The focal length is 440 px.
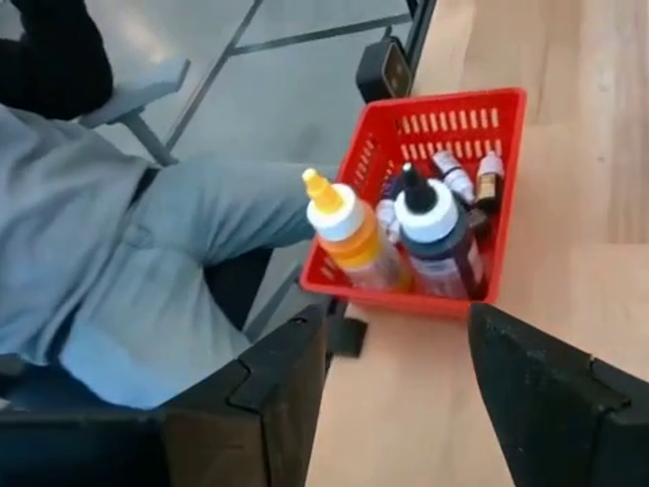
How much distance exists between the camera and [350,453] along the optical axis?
252 mm

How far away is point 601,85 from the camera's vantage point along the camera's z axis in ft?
1.00

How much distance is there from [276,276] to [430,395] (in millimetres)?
1148

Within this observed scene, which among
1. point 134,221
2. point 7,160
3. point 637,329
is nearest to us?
point 637,329

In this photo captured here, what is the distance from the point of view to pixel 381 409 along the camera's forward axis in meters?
0.26

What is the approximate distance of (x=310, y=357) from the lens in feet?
0.28

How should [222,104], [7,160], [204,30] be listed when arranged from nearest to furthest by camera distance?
[7,160] → [222,104] → [204,30]

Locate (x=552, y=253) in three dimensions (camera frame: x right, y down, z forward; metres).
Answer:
(0.140, 0.006, 0.259)

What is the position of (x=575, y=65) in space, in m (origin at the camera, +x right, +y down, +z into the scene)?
(0.195, -0.138, 0.326)

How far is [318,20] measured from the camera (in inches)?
88.55

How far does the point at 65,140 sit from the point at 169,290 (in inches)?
12.60

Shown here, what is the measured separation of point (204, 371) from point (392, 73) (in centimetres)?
50.1

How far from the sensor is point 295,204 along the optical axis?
2.574 ft

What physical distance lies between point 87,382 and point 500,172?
69.5cm

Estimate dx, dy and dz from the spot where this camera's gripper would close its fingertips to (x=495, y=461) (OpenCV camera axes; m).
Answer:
(0.070, 0.093, 0.109)

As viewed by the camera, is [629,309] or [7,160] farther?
[7,160]

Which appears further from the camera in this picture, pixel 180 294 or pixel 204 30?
pixel 204 30

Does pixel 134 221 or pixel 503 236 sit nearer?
pixel 503 236

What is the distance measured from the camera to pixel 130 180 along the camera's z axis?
2.658 ft

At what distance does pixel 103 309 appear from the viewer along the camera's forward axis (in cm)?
70.8

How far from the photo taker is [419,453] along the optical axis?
23.5 cm

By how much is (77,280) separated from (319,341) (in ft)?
2.42

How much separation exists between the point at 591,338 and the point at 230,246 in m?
0.66

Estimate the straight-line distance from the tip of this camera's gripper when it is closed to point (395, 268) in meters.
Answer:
0.15

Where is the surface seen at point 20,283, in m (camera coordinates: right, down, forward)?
(-0.450, 0.059, 0.676)

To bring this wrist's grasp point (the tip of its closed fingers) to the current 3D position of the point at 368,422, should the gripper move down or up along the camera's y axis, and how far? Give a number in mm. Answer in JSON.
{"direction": "down", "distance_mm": 87}

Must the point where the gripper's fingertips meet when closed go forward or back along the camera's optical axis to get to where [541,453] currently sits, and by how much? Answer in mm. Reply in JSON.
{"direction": "back", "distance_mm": 38}
